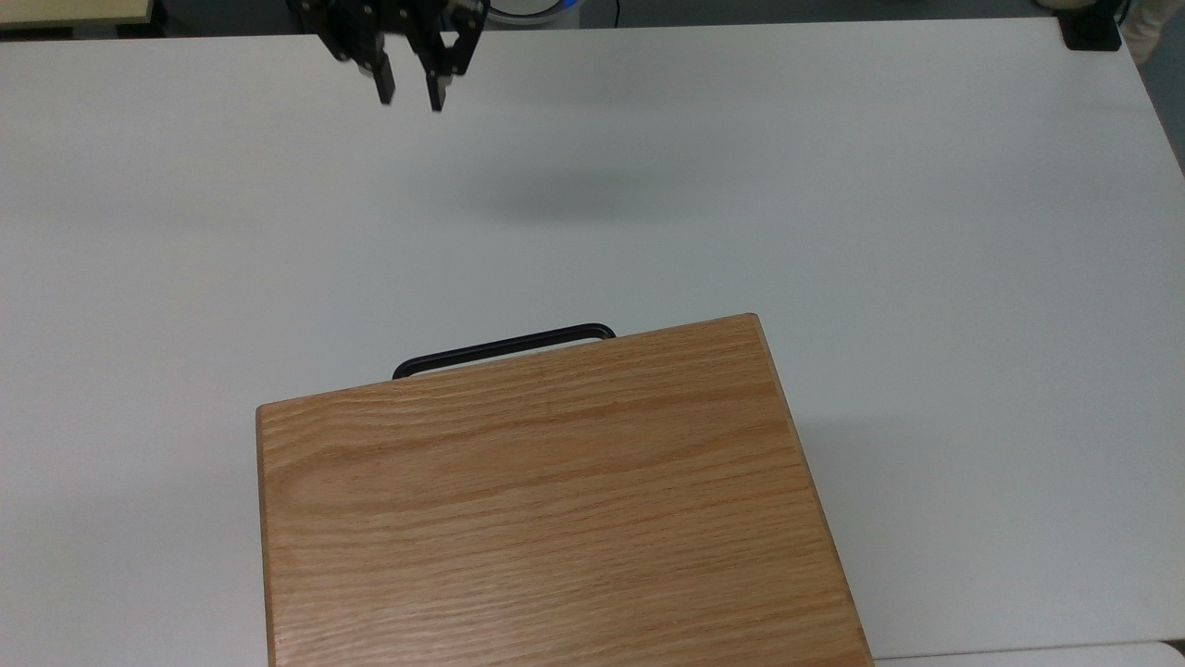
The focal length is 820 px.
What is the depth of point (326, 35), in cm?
60.9
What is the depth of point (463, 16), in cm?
58.5
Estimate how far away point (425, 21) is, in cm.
58.6
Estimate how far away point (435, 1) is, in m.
0.570
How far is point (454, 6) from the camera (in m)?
0.580
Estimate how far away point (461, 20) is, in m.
0.588
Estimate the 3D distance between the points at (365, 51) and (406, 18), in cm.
6.0
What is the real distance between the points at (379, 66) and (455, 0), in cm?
9.4
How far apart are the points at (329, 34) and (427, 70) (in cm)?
7.4
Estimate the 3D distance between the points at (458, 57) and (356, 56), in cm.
8.5
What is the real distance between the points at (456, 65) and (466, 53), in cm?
1.5
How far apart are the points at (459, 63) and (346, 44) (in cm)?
8.7
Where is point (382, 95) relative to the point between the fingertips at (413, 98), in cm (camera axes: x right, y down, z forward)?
-2.2, 0.1, -1.3
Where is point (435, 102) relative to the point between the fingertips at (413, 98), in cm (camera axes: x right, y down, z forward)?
2.1, 0.7, -1.6
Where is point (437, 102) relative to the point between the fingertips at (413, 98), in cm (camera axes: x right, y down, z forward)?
2.2, 0.7, -1.5
